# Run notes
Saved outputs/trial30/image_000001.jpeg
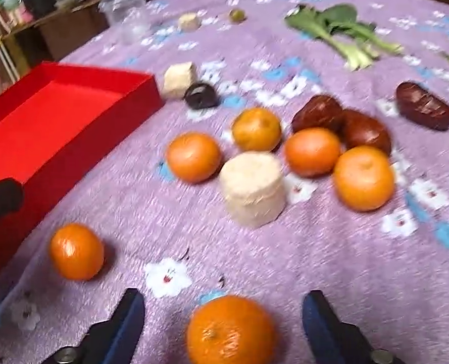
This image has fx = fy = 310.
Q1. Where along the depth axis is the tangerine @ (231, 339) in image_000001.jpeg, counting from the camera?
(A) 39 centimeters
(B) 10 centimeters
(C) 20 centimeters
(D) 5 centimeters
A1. (B) 10 centimeters

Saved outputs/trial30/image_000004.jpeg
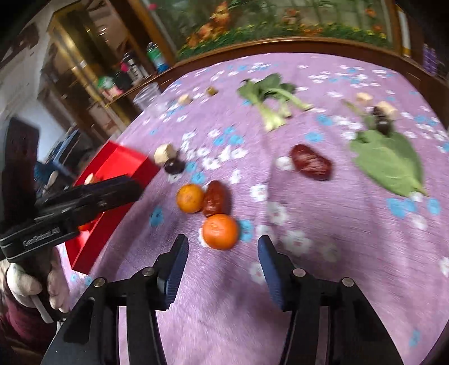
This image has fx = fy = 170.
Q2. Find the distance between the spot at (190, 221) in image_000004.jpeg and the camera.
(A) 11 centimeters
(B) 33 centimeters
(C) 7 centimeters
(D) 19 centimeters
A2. (D) 19 centimeters

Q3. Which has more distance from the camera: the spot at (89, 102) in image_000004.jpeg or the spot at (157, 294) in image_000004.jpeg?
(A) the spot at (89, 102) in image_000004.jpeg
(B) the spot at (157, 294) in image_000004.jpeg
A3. (A) the spot at (89, 102) in image_000004.jpeg

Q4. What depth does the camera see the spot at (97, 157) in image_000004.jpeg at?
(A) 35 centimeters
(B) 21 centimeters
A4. (A) 35 centimeters

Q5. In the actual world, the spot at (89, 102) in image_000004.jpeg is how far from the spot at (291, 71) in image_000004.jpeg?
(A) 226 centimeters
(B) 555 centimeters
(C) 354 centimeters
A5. (B) 555 centimeters

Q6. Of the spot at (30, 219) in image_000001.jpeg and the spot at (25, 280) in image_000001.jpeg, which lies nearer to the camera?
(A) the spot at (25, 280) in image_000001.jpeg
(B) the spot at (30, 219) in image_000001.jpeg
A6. (A) the spot at (25, 280) in image_000001.jpeg

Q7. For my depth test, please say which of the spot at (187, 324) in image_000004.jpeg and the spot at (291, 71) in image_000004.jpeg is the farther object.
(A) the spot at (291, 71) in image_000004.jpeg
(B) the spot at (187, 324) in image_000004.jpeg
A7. (A) the spot at (291, 71) in image_000004.jpeg

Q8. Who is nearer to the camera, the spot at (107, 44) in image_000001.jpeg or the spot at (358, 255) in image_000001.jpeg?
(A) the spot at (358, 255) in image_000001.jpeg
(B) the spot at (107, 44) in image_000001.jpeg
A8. (A) the spot at (358, 255) in image_000001.jpeg

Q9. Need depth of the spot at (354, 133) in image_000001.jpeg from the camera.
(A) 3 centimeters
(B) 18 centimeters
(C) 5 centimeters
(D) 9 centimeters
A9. (B) 18 centimeters

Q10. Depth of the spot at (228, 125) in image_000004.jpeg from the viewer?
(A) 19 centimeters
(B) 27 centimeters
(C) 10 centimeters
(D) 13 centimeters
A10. (B) 27 centimeters

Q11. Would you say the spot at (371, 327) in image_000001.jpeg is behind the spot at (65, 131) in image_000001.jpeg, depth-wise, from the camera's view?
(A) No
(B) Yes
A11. (A) No

